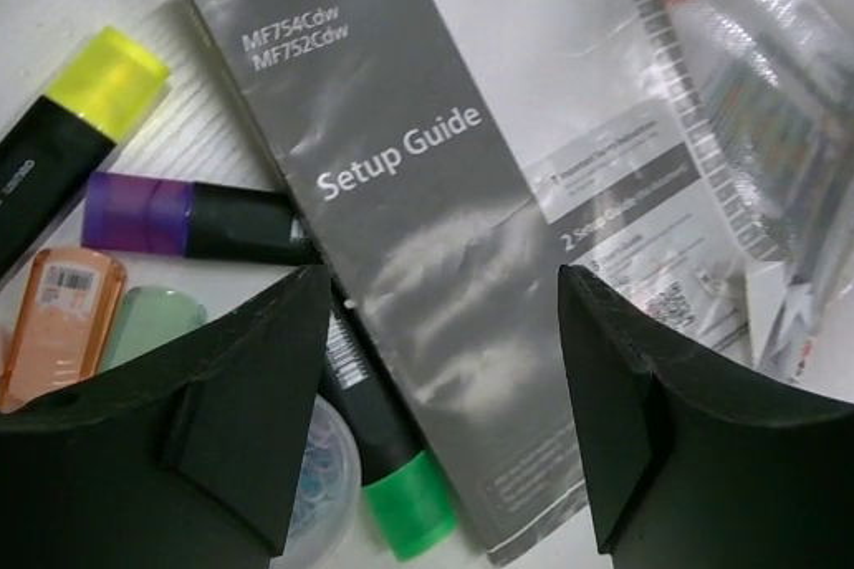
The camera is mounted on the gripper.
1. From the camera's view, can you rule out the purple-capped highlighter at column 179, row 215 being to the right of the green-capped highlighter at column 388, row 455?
Yes.
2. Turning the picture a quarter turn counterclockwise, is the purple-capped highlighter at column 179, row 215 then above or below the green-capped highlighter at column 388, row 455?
Below.
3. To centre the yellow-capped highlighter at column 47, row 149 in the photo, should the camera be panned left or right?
Left.
